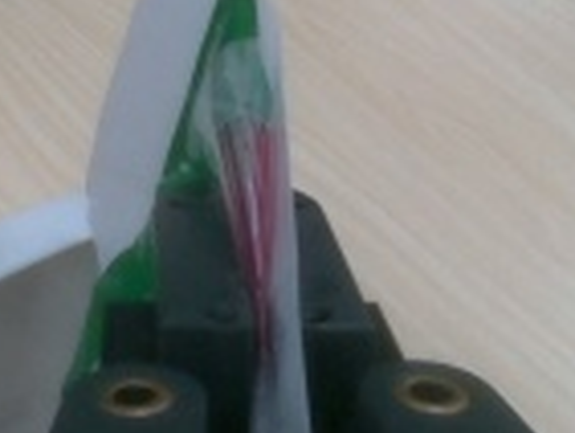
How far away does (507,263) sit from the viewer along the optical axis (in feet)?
1.285

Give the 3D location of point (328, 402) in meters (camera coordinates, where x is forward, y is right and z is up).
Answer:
(0.081, 0.003, -0.017)

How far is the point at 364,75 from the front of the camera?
0.456m

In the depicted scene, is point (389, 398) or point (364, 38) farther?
point (364, 38)

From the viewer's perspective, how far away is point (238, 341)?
8.0cm

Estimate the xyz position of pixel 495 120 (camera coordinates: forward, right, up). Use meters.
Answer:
(0.449, 0.098, 0.047)

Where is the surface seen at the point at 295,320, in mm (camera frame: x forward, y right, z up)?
(82, 0, -9)

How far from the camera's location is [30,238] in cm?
14.1

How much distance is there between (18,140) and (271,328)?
33.5cm

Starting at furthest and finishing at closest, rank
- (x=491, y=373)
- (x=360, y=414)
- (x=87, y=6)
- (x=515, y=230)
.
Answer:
1. (x=87, y=6)
2. (x=515, y=230)
3. (x=491, y=373)
4. (x=360, y=414)

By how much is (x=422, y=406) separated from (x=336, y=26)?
42.3cm

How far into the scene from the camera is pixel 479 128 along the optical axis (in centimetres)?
44.3

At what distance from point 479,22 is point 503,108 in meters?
0.068

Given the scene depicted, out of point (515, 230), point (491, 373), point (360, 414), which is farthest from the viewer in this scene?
point (515, 230)

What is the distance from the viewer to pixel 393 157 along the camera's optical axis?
16.60 inches

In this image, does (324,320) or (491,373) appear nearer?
(324,320)

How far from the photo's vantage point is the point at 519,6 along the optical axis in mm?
514

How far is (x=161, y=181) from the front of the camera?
0.110 m

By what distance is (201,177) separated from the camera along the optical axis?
0.104 meters

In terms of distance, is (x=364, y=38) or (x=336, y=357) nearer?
(x=336, y=357)

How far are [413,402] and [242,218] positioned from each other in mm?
28

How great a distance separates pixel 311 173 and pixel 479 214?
0.245 ft
